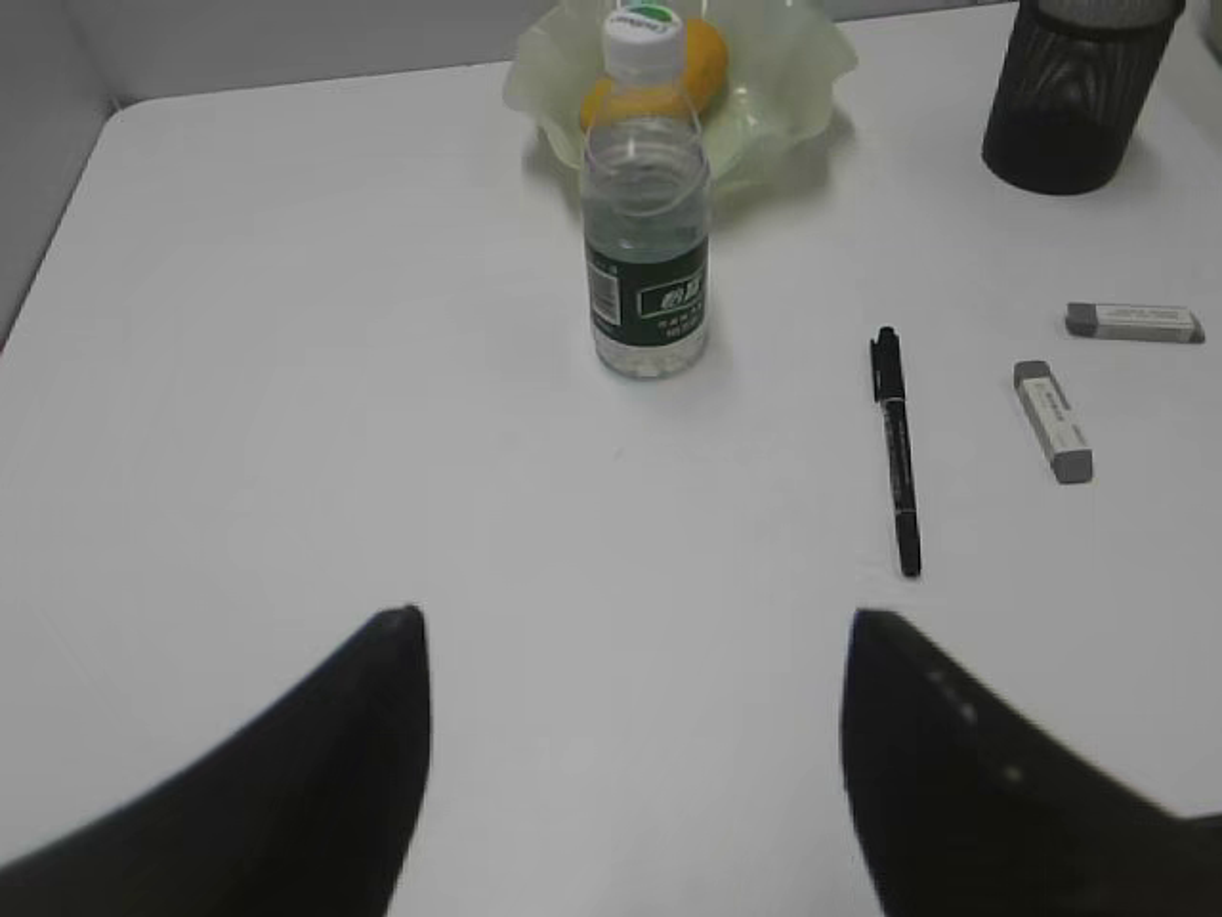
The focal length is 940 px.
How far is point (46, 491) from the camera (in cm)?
45.2
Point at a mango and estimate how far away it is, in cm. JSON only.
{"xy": [705, 62], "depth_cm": 58.7}
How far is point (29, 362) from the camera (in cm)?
51.2
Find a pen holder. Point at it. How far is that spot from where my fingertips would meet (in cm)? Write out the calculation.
Where the fingertips would meet: at (633, 701), depth ≈ 12.0 cm
Pen holder: at (1079, 94), depth ≈ 50.4 cm
Ahead = object depth − fingertip depth = 50.4 − 12.0 = 38.4 cm
Right of the fingertips ≈ 24.6 cm
Down from the fingertips ≈ -21.0 cm
Distance = √(ahead² + right² + down²) = √(38.4² + 24.6² + (-21.0)²) = 50.2 cm
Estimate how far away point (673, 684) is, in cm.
37.0
